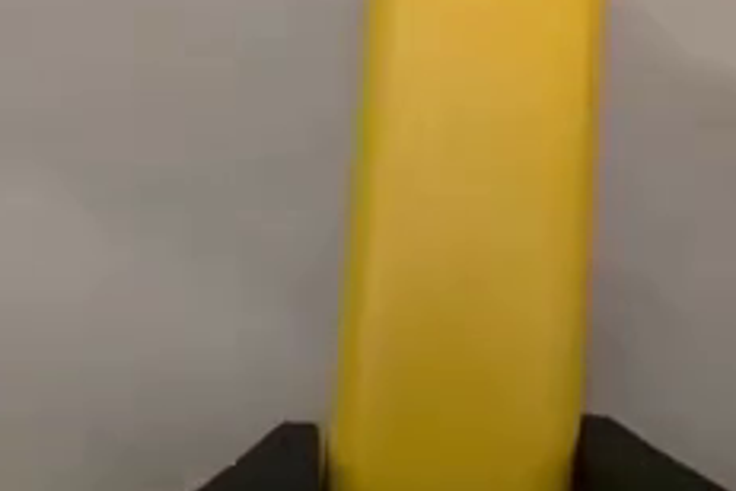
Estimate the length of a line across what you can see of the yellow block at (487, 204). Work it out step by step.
Actual span ~ 2.0 cm
Edges: (356, 192), (587, 214)
Apparent span = sqrt((587 - 356)**2 + (214 - 192)**2) = 232 px
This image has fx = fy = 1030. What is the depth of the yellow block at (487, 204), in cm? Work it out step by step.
Distance = focal length * actual span / apparent span = 1030 * 2.0 / 232 = 8.9 cm
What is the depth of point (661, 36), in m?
0.119
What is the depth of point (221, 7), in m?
0.126
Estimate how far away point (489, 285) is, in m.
0.088
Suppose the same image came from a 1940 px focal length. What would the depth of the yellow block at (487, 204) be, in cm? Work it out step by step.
Distance = focal length * actual span / apparent span = 1940 * 2.0 / 232 = 16.7 cm
